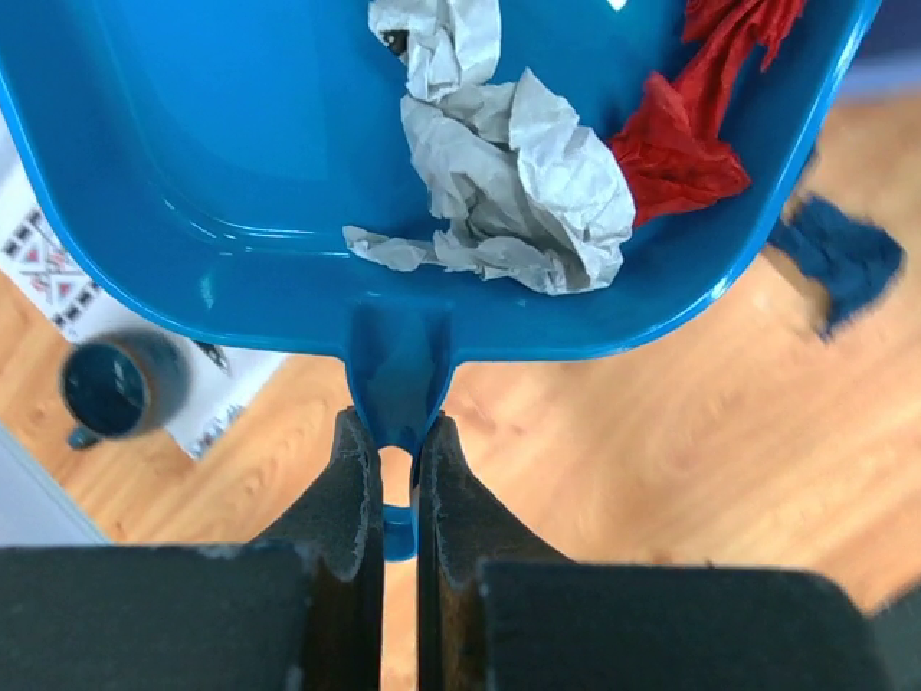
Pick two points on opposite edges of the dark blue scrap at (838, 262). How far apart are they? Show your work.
True size ~ 7.3 cm
Edge pixels: (798, 209), (869, 302)
Apparent size = sqrt((869 - 798)**2 + (302 - 209)**2) = 117 px
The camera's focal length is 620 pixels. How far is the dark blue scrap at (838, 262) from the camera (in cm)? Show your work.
Depth = focal length * true size / apparent size = 620 * 7.3 / 117 = 38.7 cm
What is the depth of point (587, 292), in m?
0.11
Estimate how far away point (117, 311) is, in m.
0.51
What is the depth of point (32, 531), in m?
0.56
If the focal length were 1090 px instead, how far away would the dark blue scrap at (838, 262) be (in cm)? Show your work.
Depth = focal length * true size / apparent size = 1090 * 7.3 / 117 = 68.0 cm
